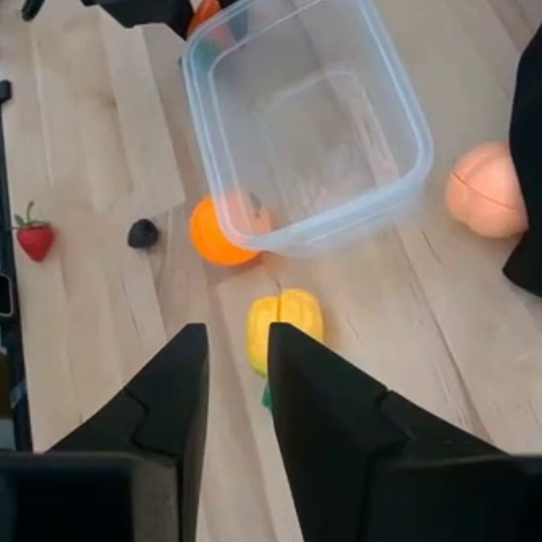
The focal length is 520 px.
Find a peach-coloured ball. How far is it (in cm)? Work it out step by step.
Pixel: (484, 193)
Edges: (471, 150), (494, 236)
Size in the image = √((494 - 471)² + (236 - 150)²) = 89 px
Actual size ≈ 4.9 cm
Depth = focal length · actual size / size in the image = 520 · 4.9 / 89 = 28.6 cm
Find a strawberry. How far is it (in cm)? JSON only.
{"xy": [34, 233], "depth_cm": 48.4}
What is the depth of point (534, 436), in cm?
27.3
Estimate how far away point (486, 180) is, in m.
0.28
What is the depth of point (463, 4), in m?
0.36
